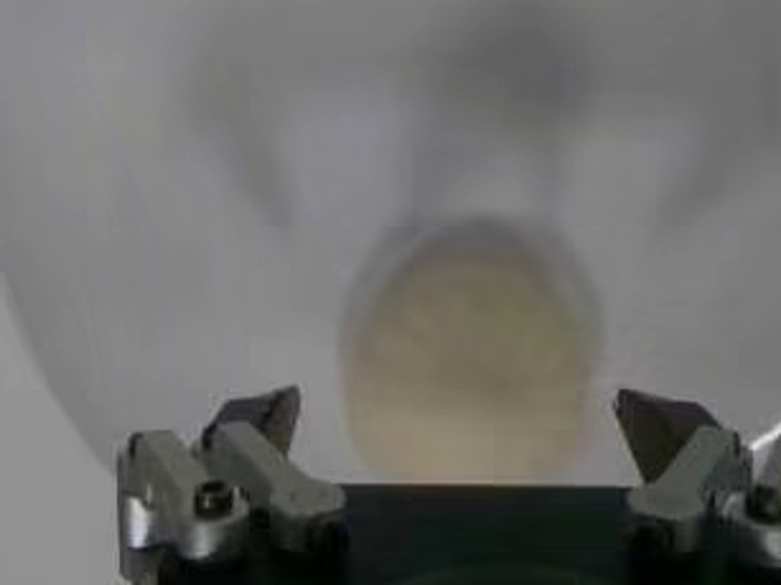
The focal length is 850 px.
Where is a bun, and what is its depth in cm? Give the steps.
Location: (469, 352)
Endpoints: (347, 359), (586, 359)
Size in pixels = 586 - 347 = 239 px
Physical size ≈ 8.3 cm
Distance from the camera = focal length × physical size / size in pixels = 850 × 8.3 / 239 = 29.5 cm
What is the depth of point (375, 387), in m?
0.292
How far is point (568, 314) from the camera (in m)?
0.294
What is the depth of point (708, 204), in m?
0.298
